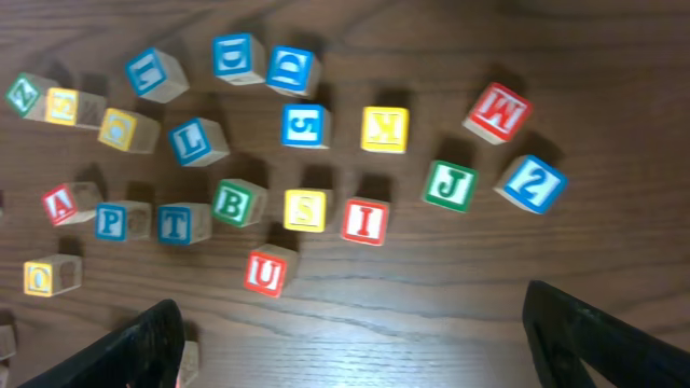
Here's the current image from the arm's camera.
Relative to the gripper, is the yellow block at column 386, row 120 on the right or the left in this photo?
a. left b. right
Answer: b
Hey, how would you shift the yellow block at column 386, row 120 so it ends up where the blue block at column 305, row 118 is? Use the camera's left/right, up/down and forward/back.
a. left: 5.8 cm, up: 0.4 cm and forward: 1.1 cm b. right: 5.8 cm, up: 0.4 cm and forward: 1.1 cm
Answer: a
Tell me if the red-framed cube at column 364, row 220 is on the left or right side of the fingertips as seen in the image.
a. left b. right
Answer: b
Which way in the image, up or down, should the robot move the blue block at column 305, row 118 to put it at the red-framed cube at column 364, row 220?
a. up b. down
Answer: b
